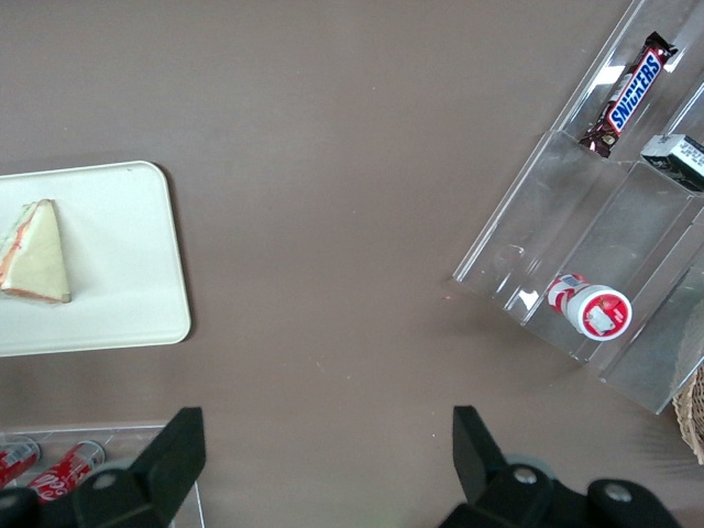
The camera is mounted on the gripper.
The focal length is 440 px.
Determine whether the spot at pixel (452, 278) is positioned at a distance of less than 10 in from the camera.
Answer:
No
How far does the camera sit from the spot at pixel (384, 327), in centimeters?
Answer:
Maybe 62.0 cm.
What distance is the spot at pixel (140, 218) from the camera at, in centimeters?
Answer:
60.9 cm, roughly.
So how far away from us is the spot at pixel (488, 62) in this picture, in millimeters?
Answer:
About 547 mm from the camera.
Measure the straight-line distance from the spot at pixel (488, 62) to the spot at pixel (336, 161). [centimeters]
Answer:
Best guess: 22.7 cm.
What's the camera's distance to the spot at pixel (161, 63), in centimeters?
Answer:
The camera is 57.5 cm from the spot at pixel (161, 63).
